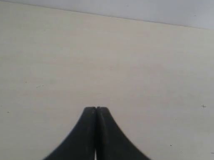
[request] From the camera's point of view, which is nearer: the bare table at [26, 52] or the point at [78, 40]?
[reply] bare table at [26, 52]
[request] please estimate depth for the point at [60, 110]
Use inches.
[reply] 13.3
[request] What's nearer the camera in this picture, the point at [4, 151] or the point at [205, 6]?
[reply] point at [4, 151]
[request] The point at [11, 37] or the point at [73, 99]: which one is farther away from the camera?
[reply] point at [11, 37]
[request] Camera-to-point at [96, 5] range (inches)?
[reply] 25.5
